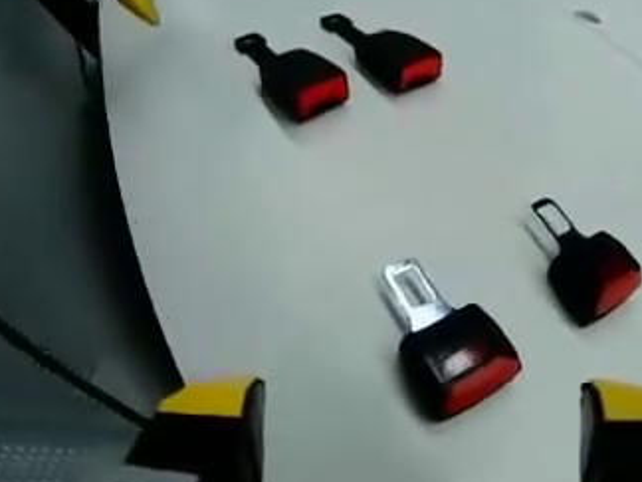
Need the closer of point column 274, row 120 and point column 280, row 429 to the camera.
(A) point column 274, row 120
(B) point column 280, row 429
Answer: B
How far is point column 385, row 54 from me, looking through this camera?
(A) 0.321 m
(B) 0.529 m
Answer: A
What depth does the camera see point column 532, row 431 at?
(A) 0.183 m
(B) 0.381 m
(C) 0.264 m
(D) 0.127 m
Answer: A
Any idea how far point column 413, row 46 is from point column 383, row 219?
(A) 0.167 m
(B) 0.043 m
(C) 0.084 m
(D) 0.330 m
Answer: A
Point column 383, row 219 and point column 413, row 46: which one is nearer to the camera?
(A) point column 413, row 46
(B) point column 383, row 219
Answer: B
Quick sanity check: point column 359, row 379 more than 0.3 m out from the camera?
(A) Yes
(B) No
Answer: B
